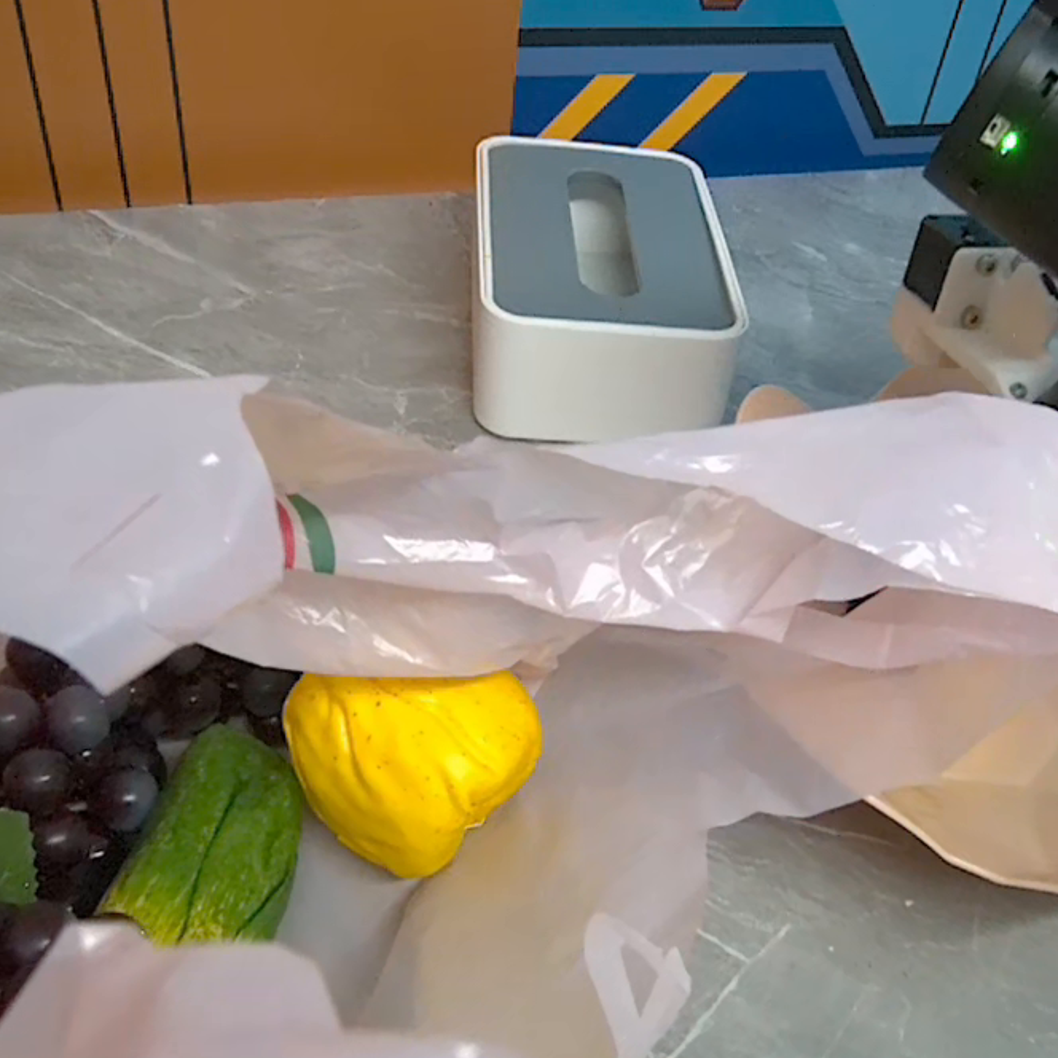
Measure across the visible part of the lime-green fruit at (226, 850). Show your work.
Actual size ≈ 4.0 cm
Edges: (158, 812), (287, 884)
Size in the image = sqrt((287 - 158)^2 + (884 - 812)^2) = 148 px
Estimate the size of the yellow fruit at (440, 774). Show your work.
Actual size ≈ 6.9 cm
Edges: (297, 777), (533, 773)
Size in the image = sqrt((533 - 297)^2 + (777 - 773)^2) = 236 px
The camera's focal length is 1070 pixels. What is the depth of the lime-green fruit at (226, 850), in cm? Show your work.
Distance from the camera = focal length * actual size / size in the image = 1070 * 4.0 / 148 = 28.9 cm
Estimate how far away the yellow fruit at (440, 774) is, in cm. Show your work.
Distance from the camera = focal length * actual size / size in the image = 1070 * 6.9 / 236 = 31.3 cm
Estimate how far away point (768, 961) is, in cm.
35.1
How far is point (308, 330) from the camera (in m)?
0.55
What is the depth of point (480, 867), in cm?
34.8
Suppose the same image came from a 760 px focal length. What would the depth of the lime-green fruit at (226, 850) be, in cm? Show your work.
Distance from the camera = focal length * actual size / size in the image = 760 * 4.0 / 148 = 20.5 cm
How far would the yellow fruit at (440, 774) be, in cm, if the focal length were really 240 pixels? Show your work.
Distance from the camera = focal length * actual size / size in the image = 240 * 6.9 / 236 = 7.0 cm
